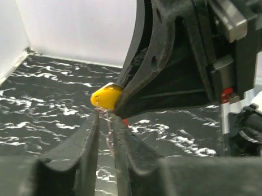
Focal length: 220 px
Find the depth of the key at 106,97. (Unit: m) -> Depth: 0.171 m.
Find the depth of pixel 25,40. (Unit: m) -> Depth: 0.852 m.
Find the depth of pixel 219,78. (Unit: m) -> Depth: 0.135 m.
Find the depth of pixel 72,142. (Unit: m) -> Depth: 0.092 m.
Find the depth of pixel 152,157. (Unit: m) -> Depth: 0.079 m.
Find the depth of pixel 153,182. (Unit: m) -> Depth: 0.043 m.
